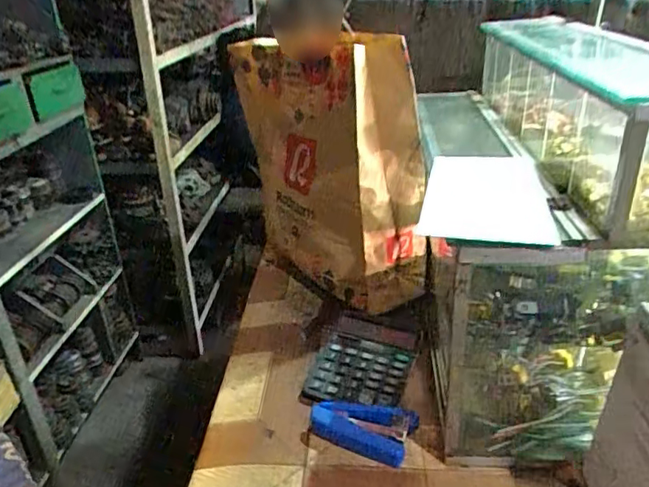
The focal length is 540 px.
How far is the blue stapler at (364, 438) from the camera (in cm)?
60.6
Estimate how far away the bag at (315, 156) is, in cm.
86.1
